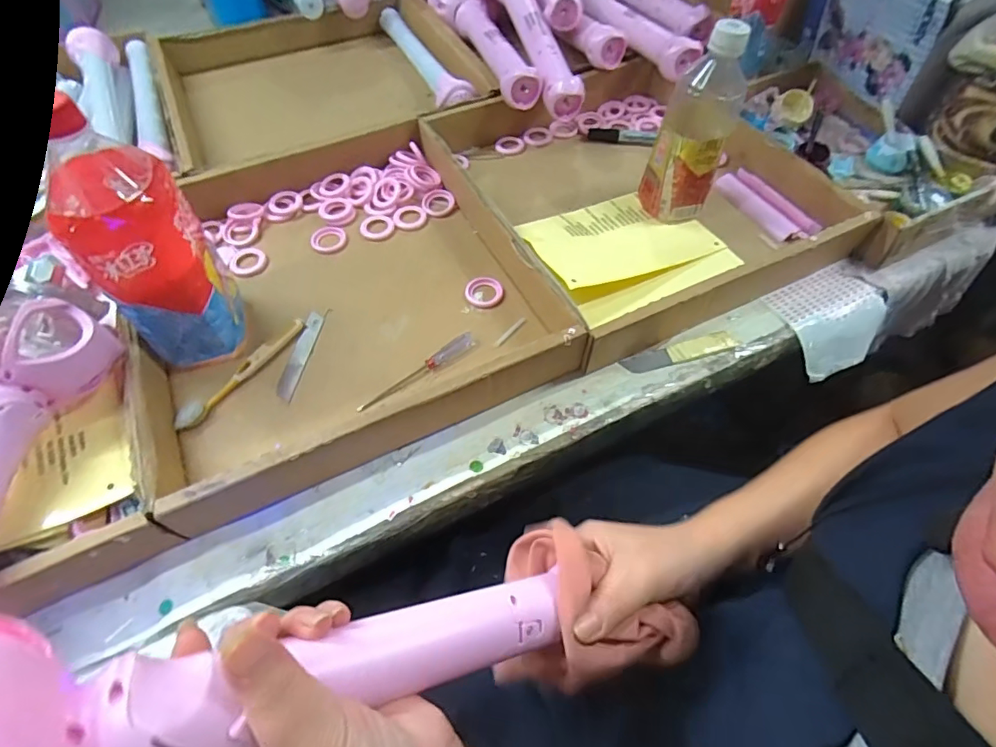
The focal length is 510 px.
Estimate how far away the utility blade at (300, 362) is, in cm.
47.4
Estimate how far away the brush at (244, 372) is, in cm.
45.9
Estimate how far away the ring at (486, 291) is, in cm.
51.4
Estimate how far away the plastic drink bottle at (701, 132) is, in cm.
51.0
